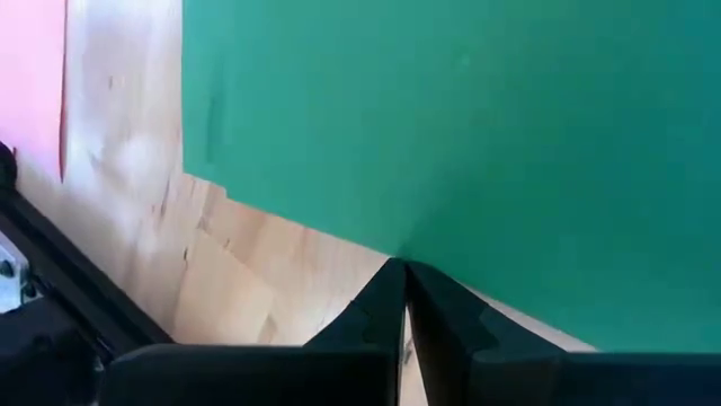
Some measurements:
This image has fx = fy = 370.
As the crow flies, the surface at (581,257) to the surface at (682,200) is 22 mm.
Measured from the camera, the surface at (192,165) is 135 mm away.
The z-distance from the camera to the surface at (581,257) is 85 mm.
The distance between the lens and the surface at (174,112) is 132 mm.
